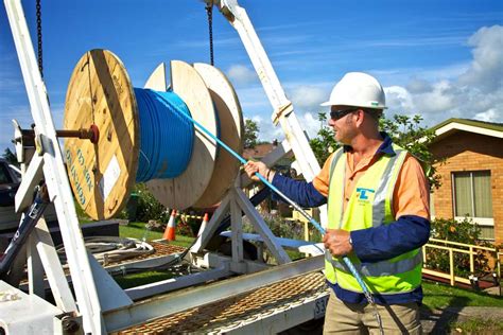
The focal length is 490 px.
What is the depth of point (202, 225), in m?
6.03
